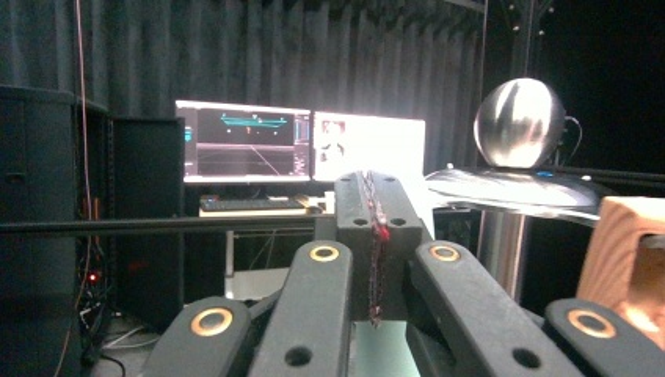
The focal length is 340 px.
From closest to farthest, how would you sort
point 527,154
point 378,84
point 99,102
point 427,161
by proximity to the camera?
1. point 527,154
2. point 99,102
3. point 378,84
4. point 427,161

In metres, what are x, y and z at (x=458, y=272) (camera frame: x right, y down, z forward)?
(0.025, 0.017, 0.067)

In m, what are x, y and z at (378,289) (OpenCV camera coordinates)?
(0.011, 0.025, 0.085)

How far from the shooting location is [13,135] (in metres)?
1.055

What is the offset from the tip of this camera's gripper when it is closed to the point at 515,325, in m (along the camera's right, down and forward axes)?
(0.019, 0.020, -0.058)

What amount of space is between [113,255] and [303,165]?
3.634 feet

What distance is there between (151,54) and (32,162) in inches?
35.69

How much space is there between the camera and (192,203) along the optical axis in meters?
1.596

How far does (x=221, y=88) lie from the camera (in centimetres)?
187.7

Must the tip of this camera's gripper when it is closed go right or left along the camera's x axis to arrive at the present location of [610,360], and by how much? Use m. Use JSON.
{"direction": "right", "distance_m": 0.030}

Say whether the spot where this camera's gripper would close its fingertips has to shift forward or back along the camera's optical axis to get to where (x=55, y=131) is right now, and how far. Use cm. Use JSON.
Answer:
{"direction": "forward", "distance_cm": 96.5}

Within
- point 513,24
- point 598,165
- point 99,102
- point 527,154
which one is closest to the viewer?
point 527,154

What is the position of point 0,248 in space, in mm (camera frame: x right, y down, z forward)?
(-1020, 184, 1041)

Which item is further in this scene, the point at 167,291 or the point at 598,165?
the point at 167,291

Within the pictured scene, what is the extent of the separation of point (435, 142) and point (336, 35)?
0.977m

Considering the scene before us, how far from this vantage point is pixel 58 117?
107.6 centimetres

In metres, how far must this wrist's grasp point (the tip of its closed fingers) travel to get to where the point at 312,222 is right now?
1.010

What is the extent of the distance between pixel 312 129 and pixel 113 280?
1301mm

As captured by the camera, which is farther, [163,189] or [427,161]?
[427,161]

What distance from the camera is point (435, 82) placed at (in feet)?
7.640

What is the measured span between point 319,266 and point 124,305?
6.905ft

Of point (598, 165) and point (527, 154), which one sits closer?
point (527, 154)

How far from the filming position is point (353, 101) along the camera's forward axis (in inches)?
83.75

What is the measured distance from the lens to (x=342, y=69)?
2071 millimetres

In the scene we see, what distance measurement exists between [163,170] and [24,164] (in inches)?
18.98

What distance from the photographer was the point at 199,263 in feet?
6.281

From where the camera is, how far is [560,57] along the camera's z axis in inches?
51.32
